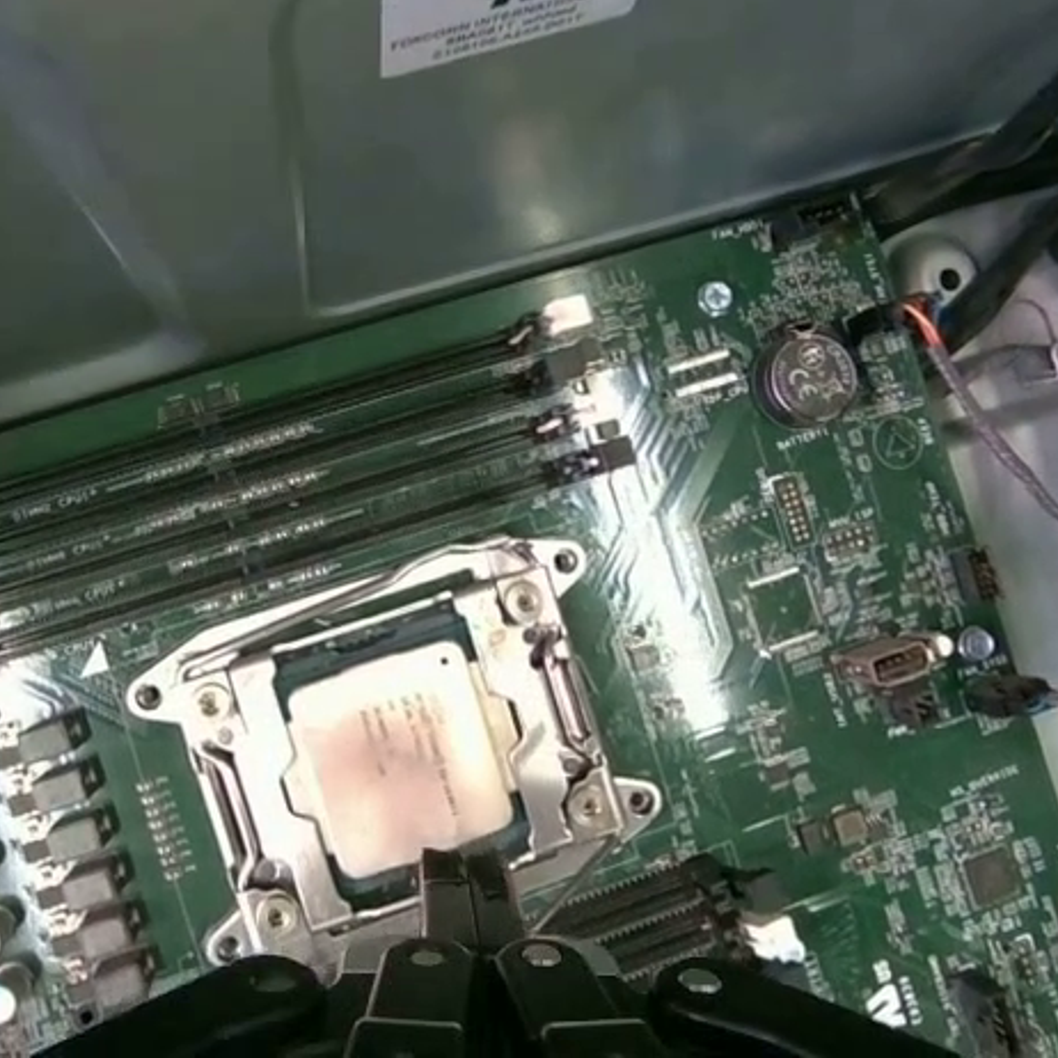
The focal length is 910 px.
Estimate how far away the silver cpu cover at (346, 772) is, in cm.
19.3
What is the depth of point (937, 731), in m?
0.21
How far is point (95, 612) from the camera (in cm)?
18.9
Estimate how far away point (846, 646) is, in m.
0.21
